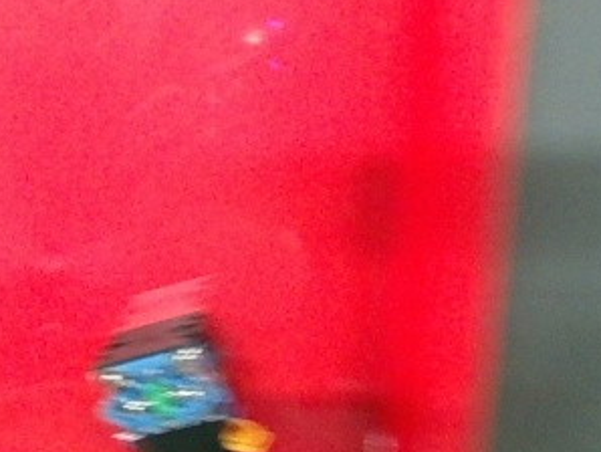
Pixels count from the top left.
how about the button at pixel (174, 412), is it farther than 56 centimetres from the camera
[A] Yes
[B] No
B
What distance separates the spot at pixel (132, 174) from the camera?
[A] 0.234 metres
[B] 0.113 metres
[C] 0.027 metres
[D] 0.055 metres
A
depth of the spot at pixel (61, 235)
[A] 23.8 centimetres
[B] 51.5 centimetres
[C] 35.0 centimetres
A
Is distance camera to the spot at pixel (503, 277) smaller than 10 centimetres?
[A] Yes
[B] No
B
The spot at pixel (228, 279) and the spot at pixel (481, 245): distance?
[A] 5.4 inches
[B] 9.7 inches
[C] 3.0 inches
C
